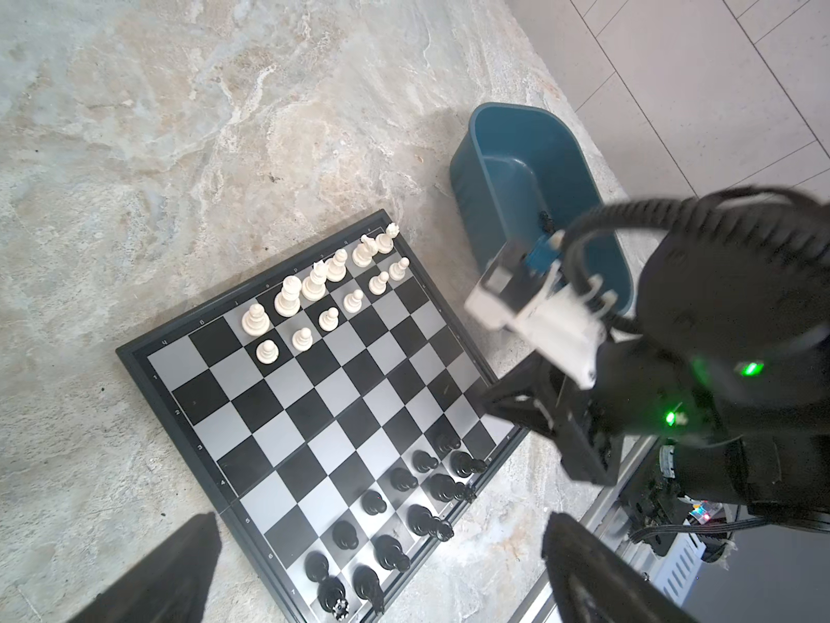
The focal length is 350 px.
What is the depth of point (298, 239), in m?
0.33
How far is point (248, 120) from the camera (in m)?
0.34
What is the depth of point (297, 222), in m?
0.33
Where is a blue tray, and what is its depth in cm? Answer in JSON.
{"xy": [521, 174], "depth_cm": 46.9}
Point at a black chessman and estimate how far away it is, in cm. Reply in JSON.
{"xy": [424, 524], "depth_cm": 26.6}
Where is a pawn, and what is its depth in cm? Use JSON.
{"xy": [396, 271], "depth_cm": 32.5}
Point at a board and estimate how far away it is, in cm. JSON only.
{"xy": [292, 433], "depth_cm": 26.1}
